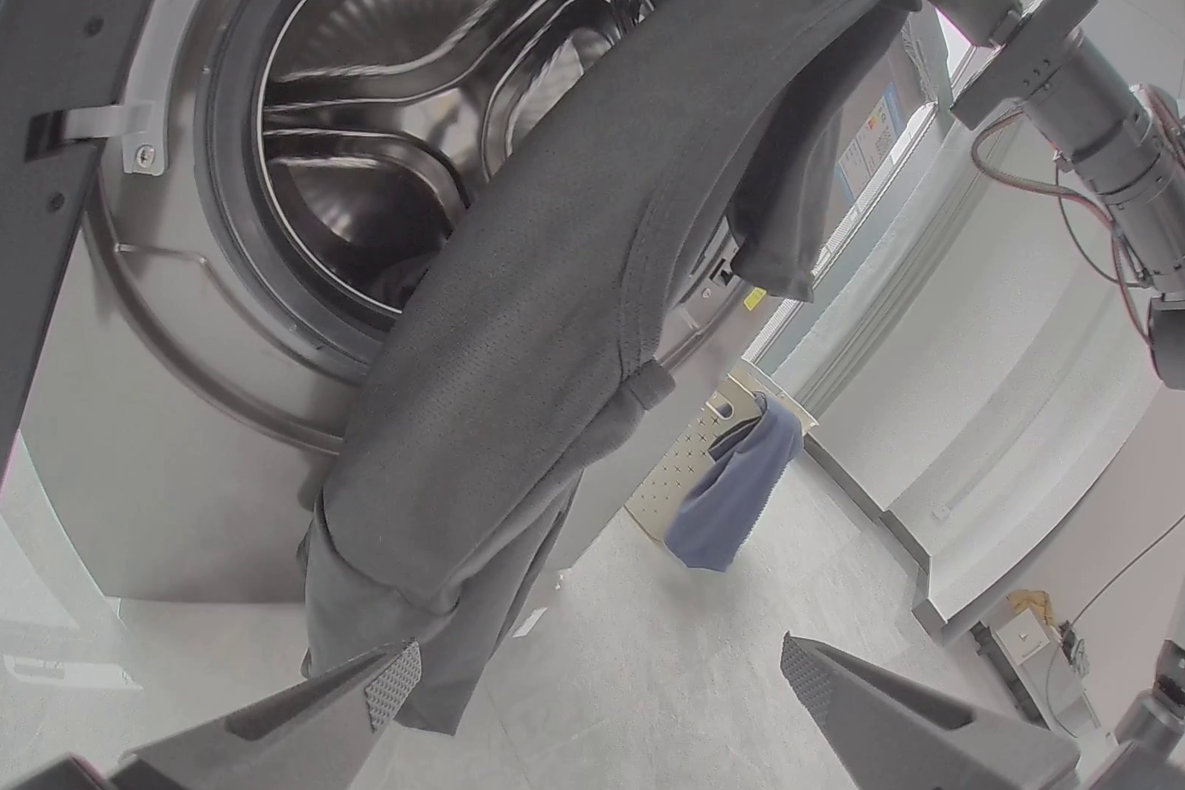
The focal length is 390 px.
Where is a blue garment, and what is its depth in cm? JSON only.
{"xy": [719, 513], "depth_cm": 60.6}
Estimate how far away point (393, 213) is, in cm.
39.2
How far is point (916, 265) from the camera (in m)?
1.463
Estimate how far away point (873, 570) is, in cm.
136.5
